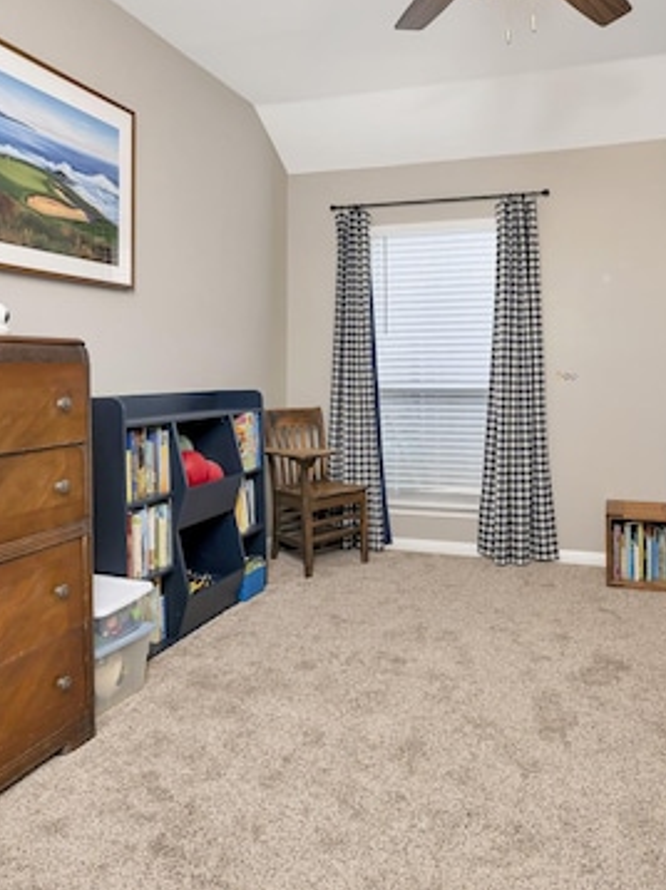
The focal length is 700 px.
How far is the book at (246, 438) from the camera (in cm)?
374.4
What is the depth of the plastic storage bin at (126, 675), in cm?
239.3
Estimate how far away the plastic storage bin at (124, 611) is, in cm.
244.7
